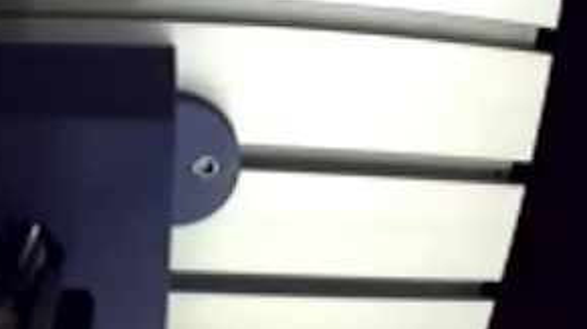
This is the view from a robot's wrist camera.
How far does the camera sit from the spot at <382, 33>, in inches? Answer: 10.0
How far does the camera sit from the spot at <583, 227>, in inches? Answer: 58.2
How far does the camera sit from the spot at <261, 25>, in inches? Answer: 9.7
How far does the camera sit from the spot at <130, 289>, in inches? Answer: 7.7
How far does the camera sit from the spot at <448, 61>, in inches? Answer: 10.2
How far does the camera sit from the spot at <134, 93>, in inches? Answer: 7.8
